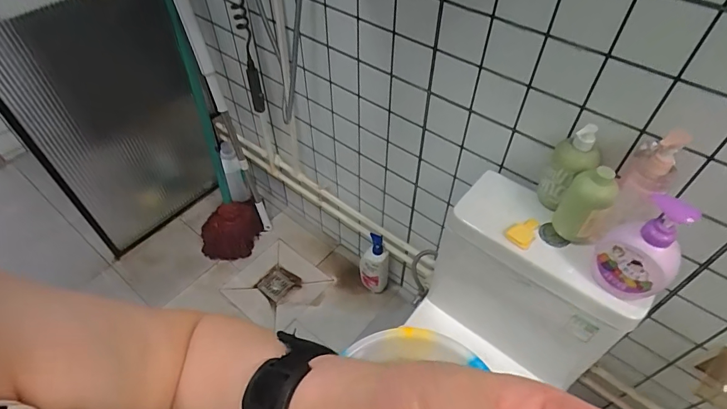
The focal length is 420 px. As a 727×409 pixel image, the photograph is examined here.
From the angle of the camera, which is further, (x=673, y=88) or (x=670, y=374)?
(x=670, y=374)

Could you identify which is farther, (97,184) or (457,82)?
(97,184)

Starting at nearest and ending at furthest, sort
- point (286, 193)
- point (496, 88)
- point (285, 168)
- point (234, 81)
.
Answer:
1. point (496, 88)
2. point (234, 81)
3. point (285, 168)
4. point (286, 193)

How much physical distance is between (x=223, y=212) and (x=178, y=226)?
0.221m

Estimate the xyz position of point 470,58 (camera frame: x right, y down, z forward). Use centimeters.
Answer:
(20.1, -27.4, 79.7)

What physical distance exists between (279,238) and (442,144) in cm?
82.6

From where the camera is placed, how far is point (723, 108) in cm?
58.8

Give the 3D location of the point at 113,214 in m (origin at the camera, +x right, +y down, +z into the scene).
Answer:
(-1.007, 0.039, 1.702)

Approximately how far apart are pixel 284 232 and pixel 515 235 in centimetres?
101.0

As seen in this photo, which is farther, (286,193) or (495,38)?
(286,193)

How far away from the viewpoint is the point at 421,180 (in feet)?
3.641

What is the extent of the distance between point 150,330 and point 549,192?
697 mm

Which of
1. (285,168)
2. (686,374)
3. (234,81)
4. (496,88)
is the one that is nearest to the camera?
(496,88)

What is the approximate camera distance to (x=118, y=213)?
1.717 m

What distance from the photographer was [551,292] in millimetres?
748

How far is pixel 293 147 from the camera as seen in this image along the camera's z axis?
1369 mm

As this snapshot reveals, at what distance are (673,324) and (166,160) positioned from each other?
1.562 meters

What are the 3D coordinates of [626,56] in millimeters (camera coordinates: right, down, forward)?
(394, -221, 633)

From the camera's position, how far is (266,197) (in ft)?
5.676

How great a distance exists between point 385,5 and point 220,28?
0.525 m

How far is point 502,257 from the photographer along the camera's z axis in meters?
0.819

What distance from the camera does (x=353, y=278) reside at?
1.507 meters

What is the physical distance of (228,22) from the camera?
3.578ft
